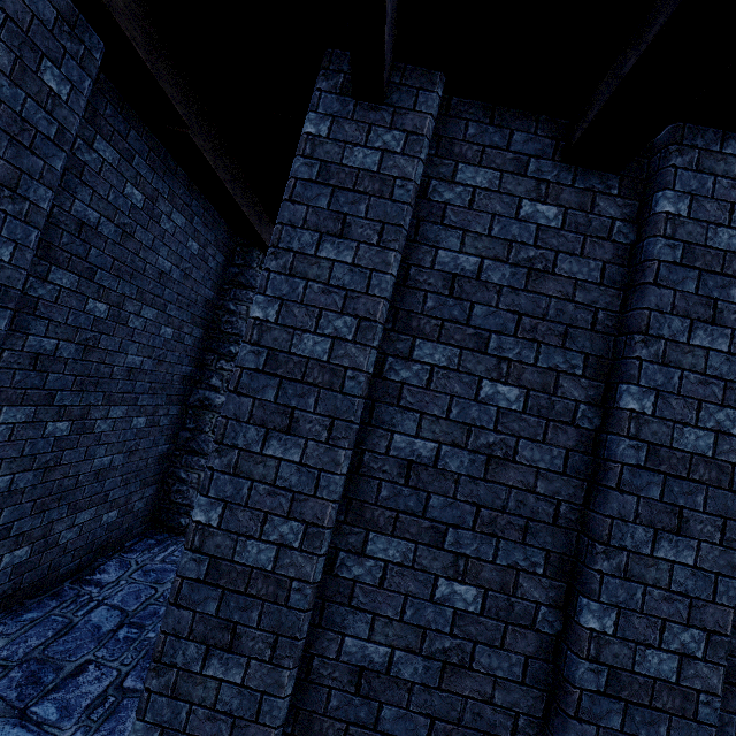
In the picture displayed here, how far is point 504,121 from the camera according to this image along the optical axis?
304 cm

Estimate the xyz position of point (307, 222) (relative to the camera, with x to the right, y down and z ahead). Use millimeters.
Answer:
(-456, -1099, 2781)

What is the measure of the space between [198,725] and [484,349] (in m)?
3.27

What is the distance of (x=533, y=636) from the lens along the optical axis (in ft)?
8.68

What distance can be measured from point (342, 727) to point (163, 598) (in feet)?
12.4

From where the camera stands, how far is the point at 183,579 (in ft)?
8.34

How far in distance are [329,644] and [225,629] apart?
2.43ft

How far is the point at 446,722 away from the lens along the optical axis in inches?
102

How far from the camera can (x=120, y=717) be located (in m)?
3.39

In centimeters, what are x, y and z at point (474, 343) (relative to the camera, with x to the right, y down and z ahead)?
(83, -19, 287)

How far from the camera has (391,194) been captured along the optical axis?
2791 millimetres

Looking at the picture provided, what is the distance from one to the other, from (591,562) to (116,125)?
6.19 m

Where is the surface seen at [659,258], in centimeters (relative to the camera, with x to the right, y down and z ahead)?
(214, -81, 270)

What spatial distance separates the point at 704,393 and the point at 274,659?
11.5ft

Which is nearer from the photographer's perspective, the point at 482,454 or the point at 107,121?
the point at 482,454

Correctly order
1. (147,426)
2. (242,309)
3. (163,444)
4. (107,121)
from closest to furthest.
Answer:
(107,121), (147,426), (163,444), (242,309)

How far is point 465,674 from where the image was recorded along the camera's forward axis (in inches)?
104

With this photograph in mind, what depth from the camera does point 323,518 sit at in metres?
2.56

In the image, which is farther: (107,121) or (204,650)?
(107,121)

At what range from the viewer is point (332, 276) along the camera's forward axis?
2.74 meters

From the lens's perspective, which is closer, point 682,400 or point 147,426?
point 682,400

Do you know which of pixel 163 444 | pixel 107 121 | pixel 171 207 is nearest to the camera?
pixel 107 121

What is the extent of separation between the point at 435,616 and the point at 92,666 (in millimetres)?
3788
